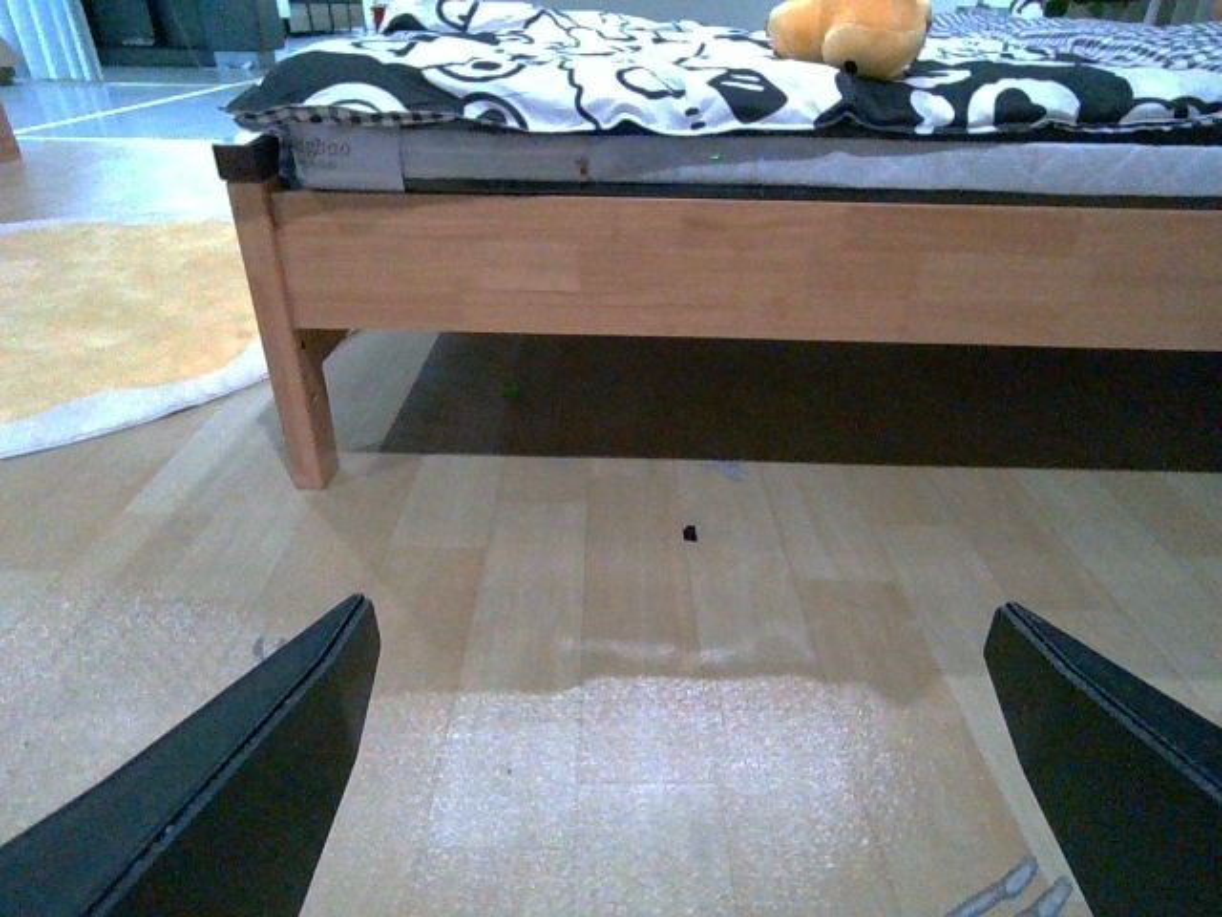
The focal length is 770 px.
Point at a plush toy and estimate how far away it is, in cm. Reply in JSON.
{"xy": [871, 39], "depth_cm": 82.1}
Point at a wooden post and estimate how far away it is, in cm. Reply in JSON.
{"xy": [294, 348], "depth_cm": 90.9}
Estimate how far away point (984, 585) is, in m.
0.89
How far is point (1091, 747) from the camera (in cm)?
8.2
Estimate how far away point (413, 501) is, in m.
1.02
